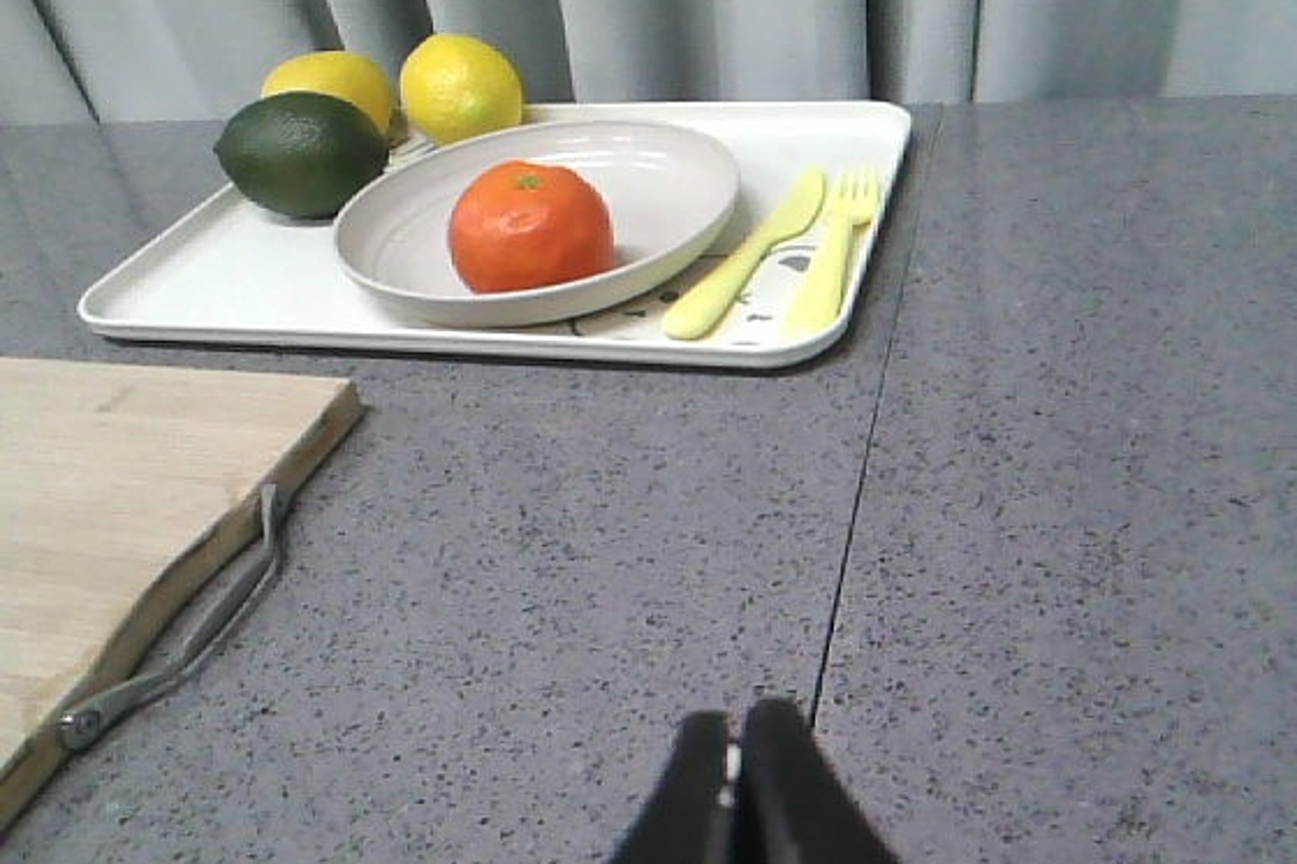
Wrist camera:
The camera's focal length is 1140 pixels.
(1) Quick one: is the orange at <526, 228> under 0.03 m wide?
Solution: No
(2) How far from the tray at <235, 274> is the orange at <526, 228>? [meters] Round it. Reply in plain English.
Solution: A straight line from the orange at <526, 228> to the tray at <235, 274> would be 0.20 m long.
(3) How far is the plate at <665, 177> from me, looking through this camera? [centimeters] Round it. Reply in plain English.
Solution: The distance from the camera to the plate at <665, 177> is 61 cm.
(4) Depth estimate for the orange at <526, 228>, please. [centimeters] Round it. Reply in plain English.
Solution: The range from the camera to the orange at <526, 228> is 48 cm.
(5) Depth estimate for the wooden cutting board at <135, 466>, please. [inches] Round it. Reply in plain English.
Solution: The wooden cutting board at <135, 466> sits 17 in from the camera.
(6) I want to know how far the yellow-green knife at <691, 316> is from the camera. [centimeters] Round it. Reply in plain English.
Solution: In camera coordinates, the yellow-green knife at <691, 316> has a depth of 49 cm.
